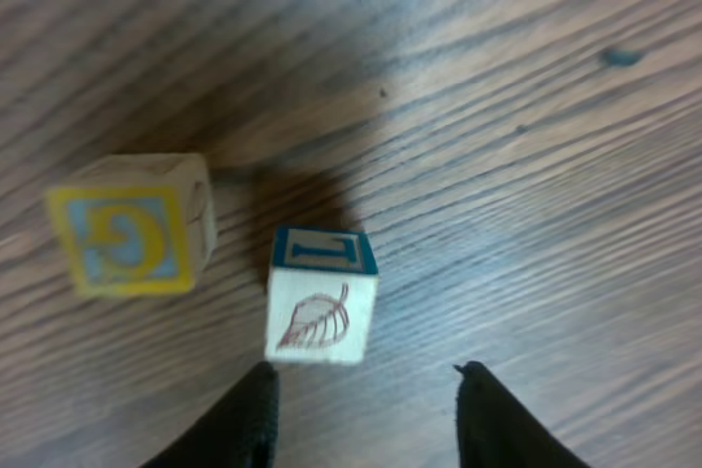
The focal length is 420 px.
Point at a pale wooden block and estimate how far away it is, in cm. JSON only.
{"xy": [325, 272], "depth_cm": 11.0}
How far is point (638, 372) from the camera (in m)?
0.18
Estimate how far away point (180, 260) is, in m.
0.10
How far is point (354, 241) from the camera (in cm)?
13.1
